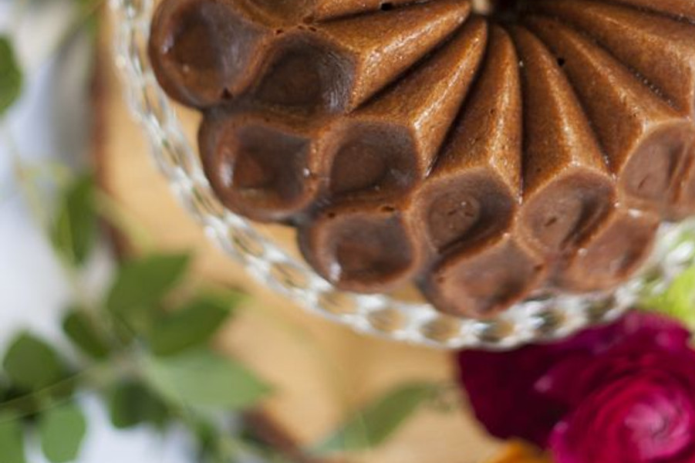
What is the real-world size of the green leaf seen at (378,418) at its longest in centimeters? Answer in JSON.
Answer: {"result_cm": 6.4}
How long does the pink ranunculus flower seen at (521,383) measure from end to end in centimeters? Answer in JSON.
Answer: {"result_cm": 7.0}
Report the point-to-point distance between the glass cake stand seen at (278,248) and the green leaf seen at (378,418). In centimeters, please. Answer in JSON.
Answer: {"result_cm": 14.7}
